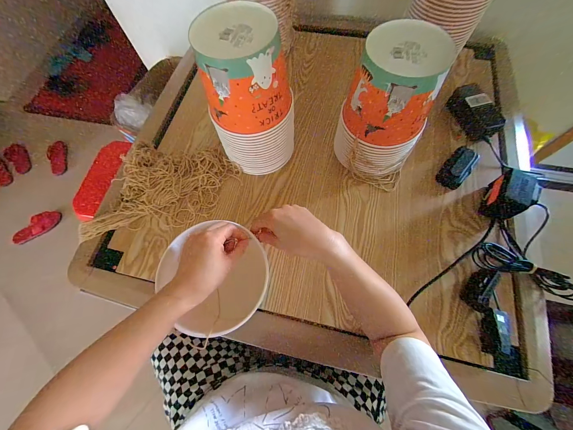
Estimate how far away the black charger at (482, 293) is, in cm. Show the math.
Edges: (489, 268), (473, 310)
Actual span ≈ 7.8 cm
Span in the image = √((489 - 473)² + (310 - 268)²) = 45 px
Focal length ≈ 240 px
Distance = focal length × actual span / span in the image = 240 × 7.8 / 45 = 41.6 cm
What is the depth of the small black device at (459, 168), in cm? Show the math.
Edges: (473, 150), (441, 186)
Actual span ≈ 10.9 cm
Span in the image = √((473 - 441)² + (186 - 150)²) = 48 px
Distance = focal length × actual span / span in the image = 240 × 10.9 / 48 = 54.5 cm
